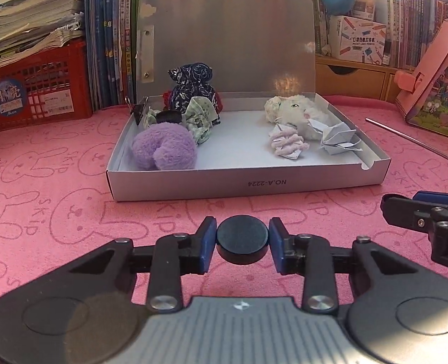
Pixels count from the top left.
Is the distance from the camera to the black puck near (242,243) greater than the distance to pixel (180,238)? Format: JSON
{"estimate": true}
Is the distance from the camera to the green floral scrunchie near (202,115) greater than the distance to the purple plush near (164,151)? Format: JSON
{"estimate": true}
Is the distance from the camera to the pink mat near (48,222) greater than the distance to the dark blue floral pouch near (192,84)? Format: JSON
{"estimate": false}
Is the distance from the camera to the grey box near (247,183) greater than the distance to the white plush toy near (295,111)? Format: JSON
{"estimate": false}
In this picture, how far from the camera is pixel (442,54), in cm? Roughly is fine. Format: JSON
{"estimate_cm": 33}
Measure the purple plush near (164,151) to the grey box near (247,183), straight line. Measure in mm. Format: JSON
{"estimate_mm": 93}
